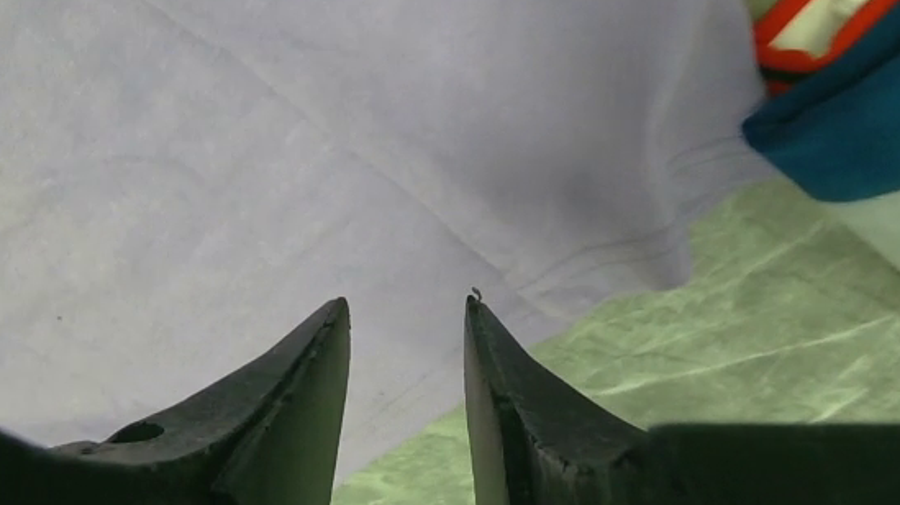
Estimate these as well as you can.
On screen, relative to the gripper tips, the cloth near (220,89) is higher.
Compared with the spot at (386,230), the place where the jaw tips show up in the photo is lower.
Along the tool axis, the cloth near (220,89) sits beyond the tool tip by 2.8 inches.
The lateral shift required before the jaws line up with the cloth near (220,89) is 2.2 inches left.
